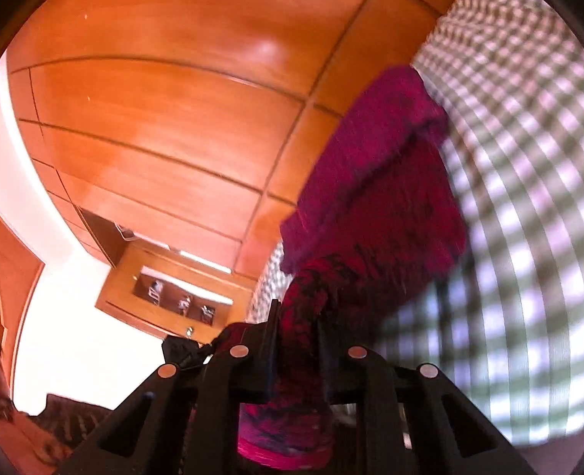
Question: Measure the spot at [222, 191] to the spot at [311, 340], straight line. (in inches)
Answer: ~30.3in

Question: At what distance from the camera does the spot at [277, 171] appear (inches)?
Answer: ~28.9in

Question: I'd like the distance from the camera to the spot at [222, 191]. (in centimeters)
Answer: ~79.3cm

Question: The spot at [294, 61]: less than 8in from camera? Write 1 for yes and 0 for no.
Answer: 0

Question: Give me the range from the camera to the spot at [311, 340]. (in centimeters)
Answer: ~9.6cm

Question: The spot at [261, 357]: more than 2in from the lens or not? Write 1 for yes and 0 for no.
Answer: 1

